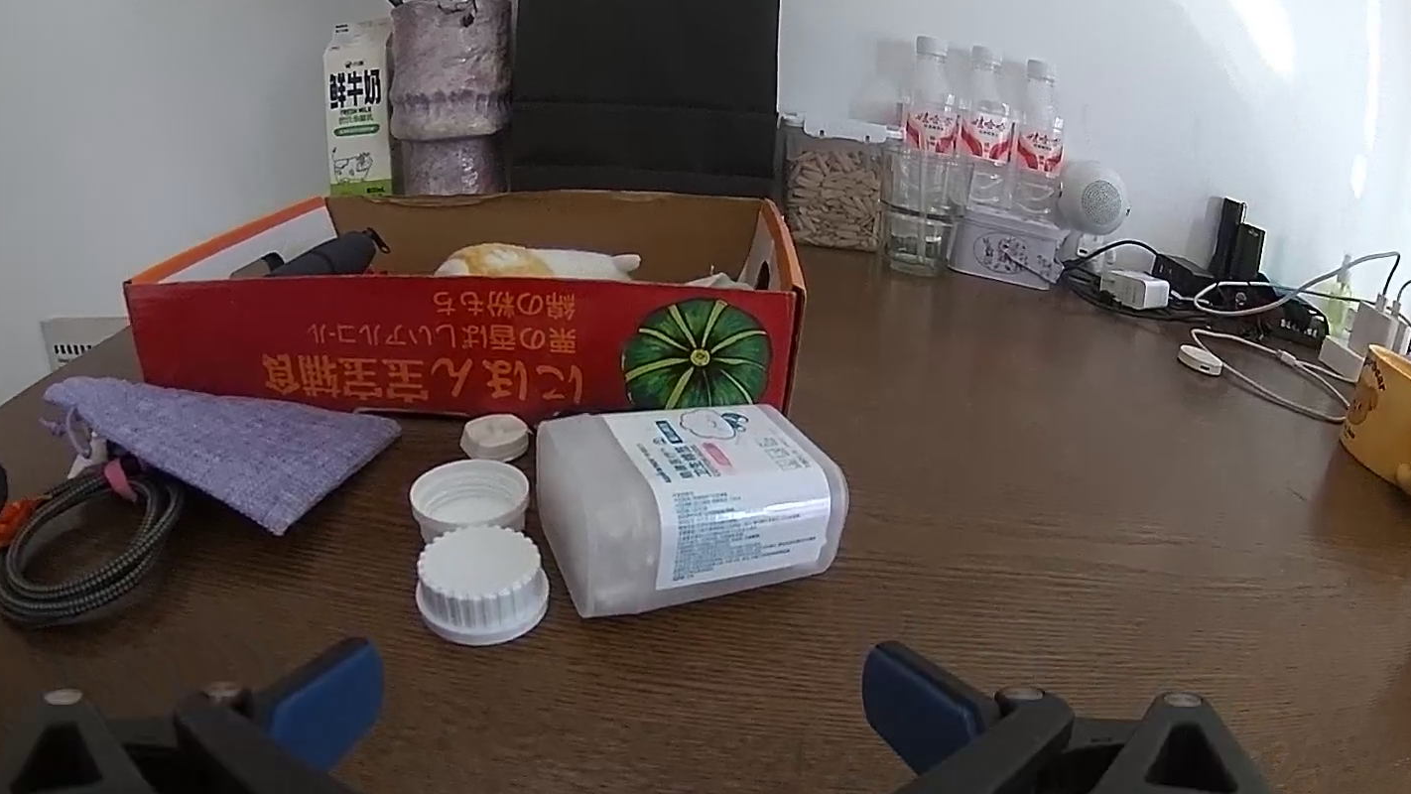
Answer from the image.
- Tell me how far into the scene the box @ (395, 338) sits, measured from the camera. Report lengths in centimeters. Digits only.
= 29.9
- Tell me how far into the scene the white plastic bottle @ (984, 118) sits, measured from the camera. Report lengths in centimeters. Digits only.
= 62.0
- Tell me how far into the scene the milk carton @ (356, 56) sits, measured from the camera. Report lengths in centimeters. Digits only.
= 65.6
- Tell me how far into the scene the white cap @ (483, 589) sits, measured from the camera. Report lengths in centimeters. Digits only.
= 20.6
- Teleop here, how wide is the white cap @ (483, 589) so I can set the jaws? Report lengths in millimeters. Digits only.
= 39
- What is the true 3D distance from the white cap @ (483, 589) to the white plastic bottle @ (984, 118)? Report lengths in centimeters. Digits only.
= 69.6
